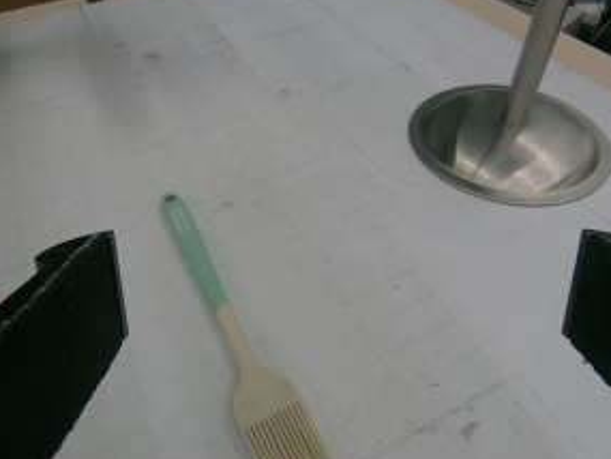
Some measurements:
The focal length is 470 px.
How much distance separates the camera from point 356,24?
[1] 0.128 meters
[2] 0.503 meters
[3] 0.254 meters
2
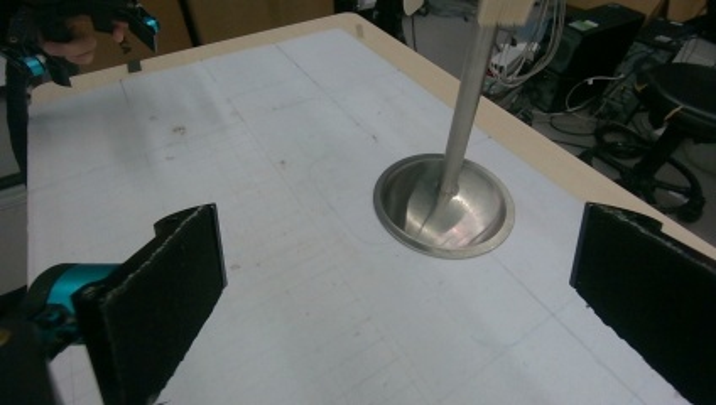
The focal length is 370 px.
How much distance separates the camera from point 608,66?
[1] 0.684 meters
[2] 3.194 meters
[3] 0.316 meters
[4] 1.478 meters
4
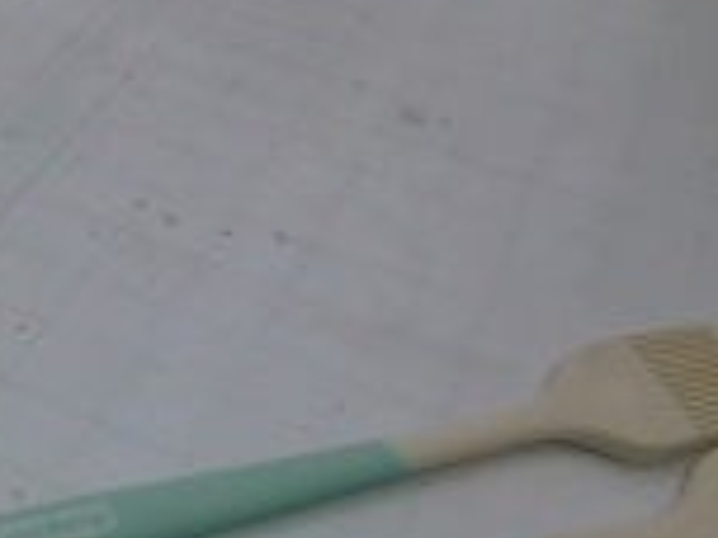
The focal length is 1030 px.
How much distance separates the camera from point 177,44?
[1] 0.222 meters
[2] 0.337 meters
2
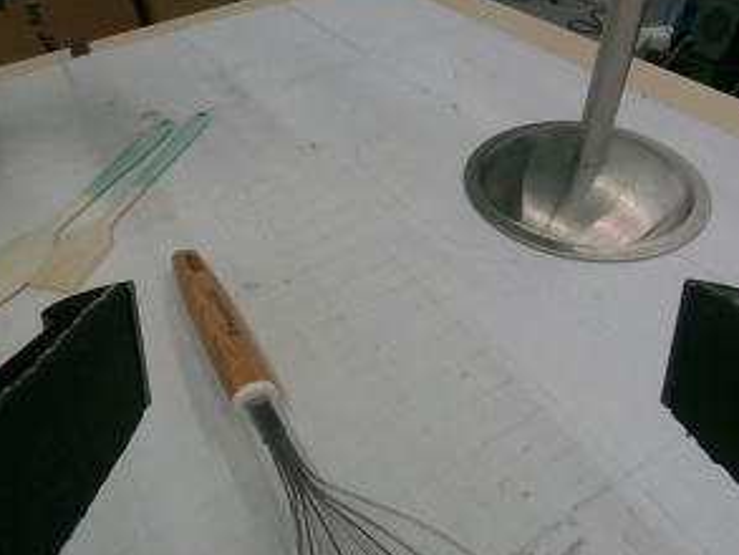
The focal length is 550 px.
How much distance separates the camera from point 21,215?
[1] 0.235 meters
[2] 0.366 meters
2
